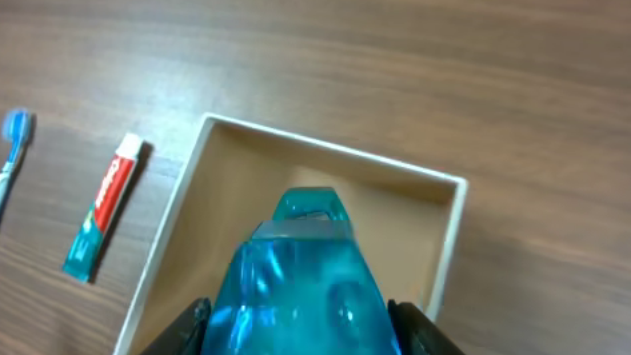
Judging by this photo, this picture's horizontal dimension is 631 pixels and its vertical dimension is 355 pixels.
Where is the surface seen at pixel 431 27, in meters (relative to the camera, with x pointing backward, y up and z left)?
(-0.403, 0.142, -0.109)

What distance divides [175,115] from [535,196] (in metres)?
0.339

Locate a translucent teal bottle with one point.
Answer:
(306,282)

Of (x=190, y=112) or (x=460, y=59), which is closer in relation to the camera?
(x=460, y=59)

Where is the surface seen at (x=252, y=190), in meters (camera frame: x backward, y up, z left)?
(-0.395, -0.011, 0.057)

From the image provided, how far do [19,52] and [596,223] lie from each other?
0.606m

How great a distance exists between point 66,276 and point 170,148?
15.7 cm

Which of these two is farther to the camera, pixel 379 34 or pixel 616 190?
pixel 379 34

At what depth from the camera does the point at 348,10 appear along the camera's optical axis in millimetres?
421

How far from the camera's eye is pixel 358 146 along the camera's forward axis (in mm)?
392

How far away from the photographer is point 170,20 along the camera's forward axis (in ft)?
1.496

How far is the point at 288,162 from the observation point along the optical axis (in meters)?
0.382

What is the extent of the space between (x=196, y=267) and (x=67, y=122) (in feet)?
0.757

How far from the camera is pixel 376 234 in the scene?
371 mm

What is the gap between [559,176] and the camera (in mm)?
357

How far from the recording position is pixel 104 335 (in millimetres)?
395

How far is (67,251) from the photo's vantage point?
1.376 feet

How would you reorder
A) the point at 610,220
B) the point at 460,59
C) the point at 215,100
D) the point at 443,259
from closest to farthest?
the point at 443,259, the point at 610,220, the point at 460,59, the point at 215,100
